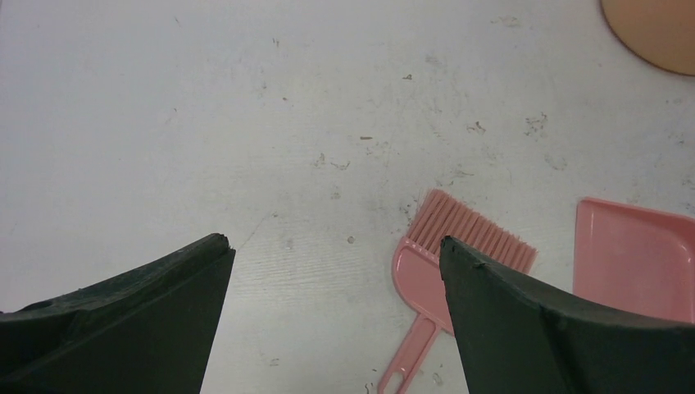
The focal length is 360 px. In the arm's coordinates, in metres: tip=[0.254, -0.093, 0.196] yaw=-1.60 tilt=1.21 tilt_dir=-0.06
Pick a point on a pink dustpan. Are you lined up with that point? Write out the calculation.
Pink dustpan: at (633, 240)
Where the gripper would land, going straight down: (325, 284)
Offset right in the image ≈ 0.314 m
Offset up in the image ≈ 0.047 m
Image right, in the arm's axes = (cos(yaw), sin(yaw)) = (cos(-1.60), sin(-1.60)) = (-0.029, -1.000)
Image up, in the arm's axes = (-sin(yaw), cos(yaw)) = (1.000, -0.029)
Move = offset right · image right + offset up · image up = 0.314 · (-0.029, -1.000) + 0.047 · (1.000, -0.029) = (0.038, -0.315) m
Target = tip + move = (0.254, -0.093) + (0.038, -0.315) = (0.292, -0.408) m
Distance to move = √(0.038² + (-0.315)²) = 0.317 m
Lined up (within 0.02 m)? 0.317 ≥ 0.02, so no
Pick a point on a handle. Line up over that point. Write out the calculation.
Handle: at (420, 336)
Where the gripper would land, going straight down: (325, 284)
Offset right in the image ≈ 0.086 m
Offset up in the image ≈ -0.045 m
Image right, in the arm's axes = (cos(yaw), sin(yaw)) = (cos(-1.60), sin(-1.60)) = (-0.029, -1.000)
Image up, in the arm's axes = (-sin(yaw), cos(yaw)) = (1.000, -0.029)
Move = offset right · image right + offset up · image up = 0.086 · (-0.029, -1.000) + (-0.045) · (1.000, -0.029) = (-0.047, -0.085) m
Target = tip + move = (0.254, -0.093) + (-0.047, -0.085) = (0.207, -0.178) m
Distance to move = √((-0.047)² + (-0.085)²) = 0.097 m
Lined up before moving (within 0.02 m)? 0.097 ≥ 0.02, so no
